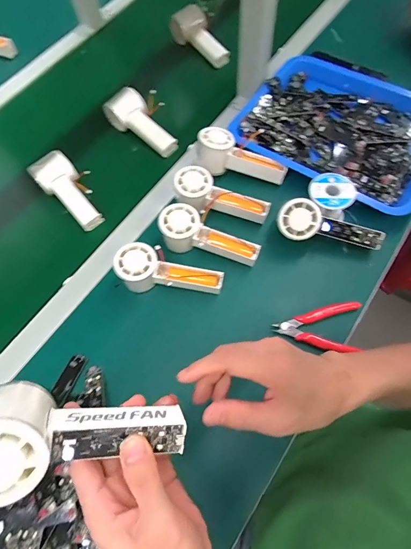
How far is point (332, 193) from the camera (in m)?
0.460
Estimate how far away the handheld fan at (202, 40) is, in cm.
69.3
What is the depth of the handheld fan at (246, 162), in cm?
54.3
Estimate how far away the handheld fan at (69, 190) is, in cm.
54.2
